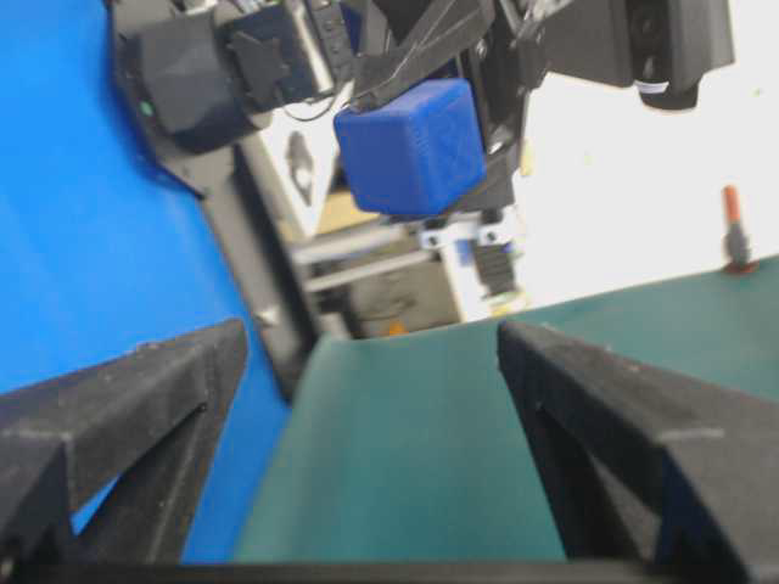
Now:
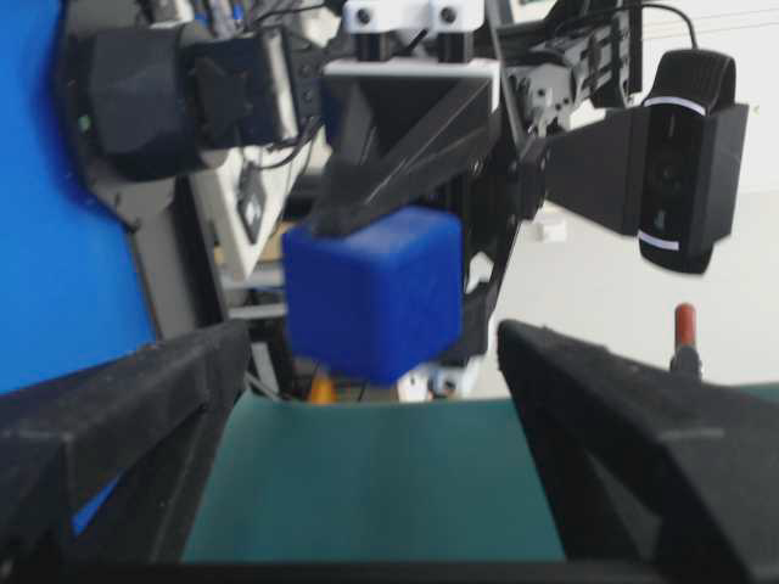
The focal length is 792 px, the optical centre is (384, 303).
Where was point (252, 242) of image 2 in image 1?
[308, 203]
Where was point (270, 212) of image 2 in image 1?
[320, 174]
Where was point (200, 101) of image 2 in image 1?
[241, 71]
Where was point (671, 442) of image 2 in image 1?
on the gripper
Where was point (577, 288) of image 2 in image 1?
[636, 208]
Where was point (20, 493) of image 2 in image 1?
on the gripper
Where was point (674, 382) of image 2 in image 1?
on the gripper
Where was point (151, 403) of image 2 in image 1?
on the gripper
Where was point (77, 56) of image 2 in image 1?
[129, 51]
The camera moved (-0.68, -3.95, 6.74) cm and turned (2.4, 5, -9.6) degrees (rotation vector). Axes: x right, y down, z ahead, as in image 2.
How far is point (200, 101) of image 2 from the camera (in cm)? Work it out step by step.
Match in image 1: (241, 71)
Lens distortion: small
Corrected for the turn = (241, 71) rotated by (-2.4, -5, 9.6) degrees = (209, 76)
Shift in y = 76 - 101 = -25 px
Pixels from centre = 76 - 303 = -227 px
Depth = (focal length * move down - pixels from centre * move ahead) / shift = (792 * (-3.95) - (-227) * 6.74) / (-25) = (-3128.4 - (-1529.98)) / (-25) = -1598.42 / (-25) = 63.9 cm
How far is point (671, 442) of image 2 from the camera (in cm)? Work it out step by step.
Match in image 1: it moves with the camera, so can't triangulate
Depth by eye: about 8.8 cm
